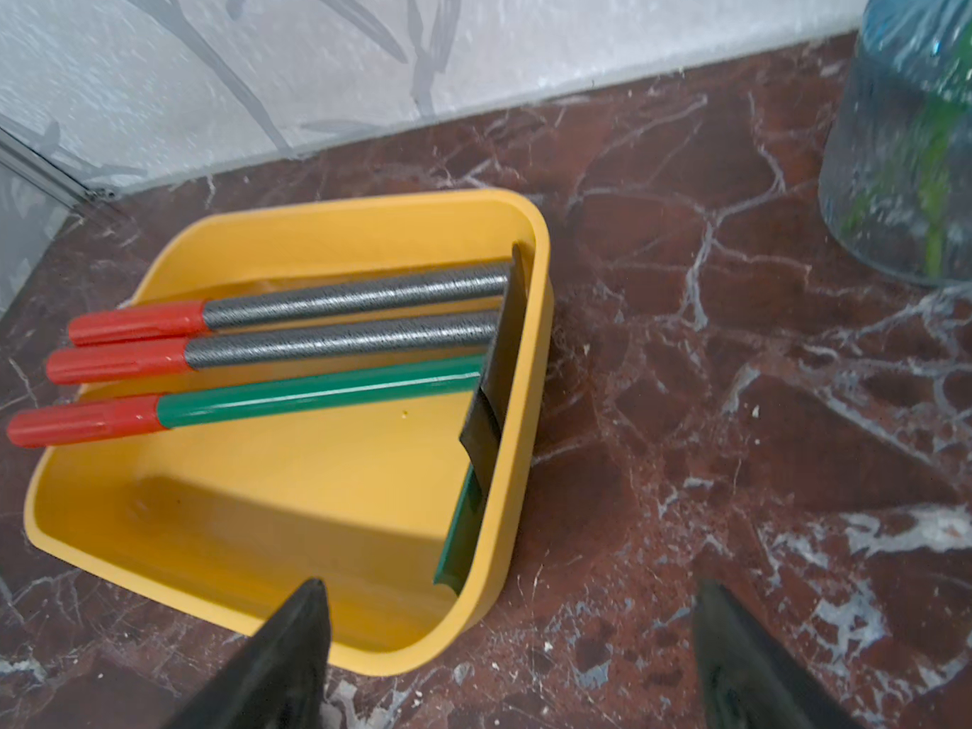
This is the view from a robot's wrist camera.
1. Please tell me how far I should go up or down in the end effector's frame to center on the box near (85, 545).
6.5 in down
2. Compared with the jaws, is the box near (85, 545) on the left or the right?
Left
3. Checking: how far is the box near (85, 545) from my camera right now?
Approx. 12.0 in
